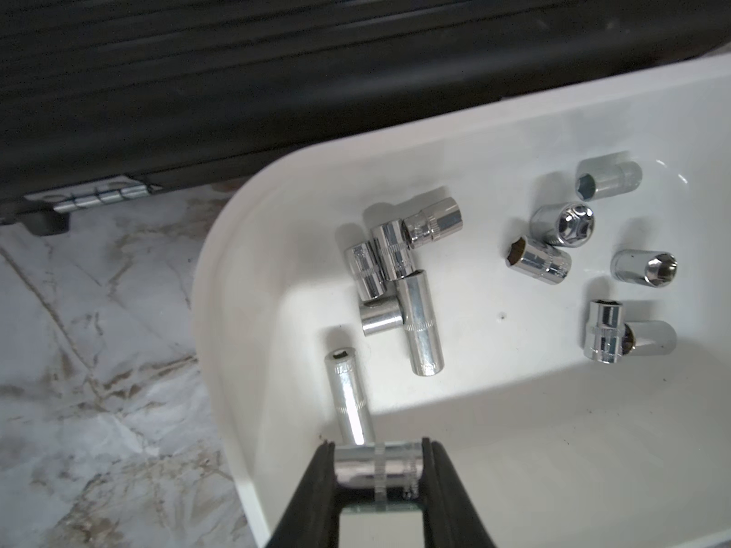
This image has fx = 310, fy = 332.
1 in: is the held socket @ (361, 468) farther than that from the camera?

yes

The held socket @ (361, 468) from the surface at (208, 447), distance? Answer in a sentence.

The distance separating the held socket @ (361, 468) and the surface at (208, 447) is roughly 4.9 in.

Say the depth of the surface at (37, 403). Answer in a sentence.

Along the camera's viewing axis, the surface at (37, 403) is 6.3 in out.

